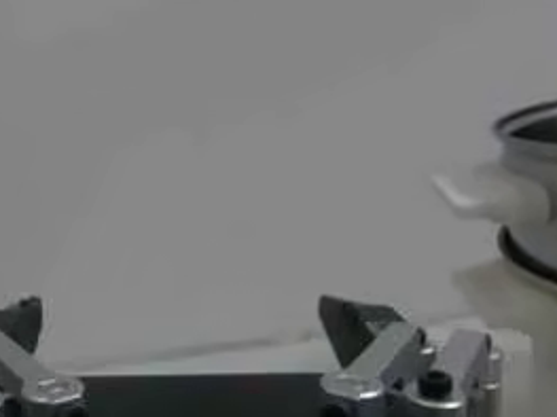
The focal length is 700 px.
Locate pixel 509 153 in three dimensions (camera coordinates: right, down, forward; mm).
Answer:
(122, -31, 404)

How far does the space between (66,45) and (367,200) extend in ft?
1.105

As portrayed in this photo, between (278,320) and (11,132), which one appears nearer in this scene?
(11,132)

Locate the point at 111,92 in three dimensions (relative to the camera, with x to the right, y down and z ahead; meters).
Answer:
(-0.167, -0.115, 0.672)

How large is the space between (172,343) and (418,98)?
350 mm

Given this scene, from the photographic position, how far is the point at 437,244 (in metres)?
0.739

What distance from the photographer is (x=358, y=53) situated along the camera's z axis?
0.690 metres

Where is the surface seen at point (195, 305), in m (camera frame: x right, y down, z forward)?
(-0.088, 0.100, 0.729)

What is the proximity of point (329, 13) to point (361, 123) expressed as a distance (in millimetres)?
112

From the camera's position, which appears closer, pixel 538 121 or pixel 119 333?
pixel 538 121

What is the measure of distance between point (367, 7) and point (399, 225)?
217mm

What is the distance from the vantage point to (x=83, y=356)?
72.9 centimetres

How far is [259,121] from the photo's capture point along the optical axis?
69.4 cm

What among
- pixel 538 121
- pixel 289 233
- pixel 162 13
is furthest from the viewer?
pixel 289 233

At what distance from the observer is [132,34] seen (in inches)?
26.04

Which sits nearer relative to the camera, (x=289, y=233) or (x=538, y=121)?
(x=538, y=121)

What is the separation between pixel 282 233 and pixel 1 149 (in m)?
0.300

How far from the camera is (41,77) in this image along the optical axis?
661 mm

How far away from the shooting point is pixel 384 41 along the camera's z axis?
69.0 cm

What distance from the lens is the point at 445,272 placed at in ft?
2.448

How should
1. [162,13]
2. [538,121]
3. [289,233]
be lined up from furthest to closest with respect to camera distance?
[289,233] > [162,13] > [538,121]

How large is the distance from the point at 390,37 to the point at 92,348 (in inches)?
17.24

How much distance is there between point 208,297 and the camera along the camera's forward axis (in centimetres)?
72.9
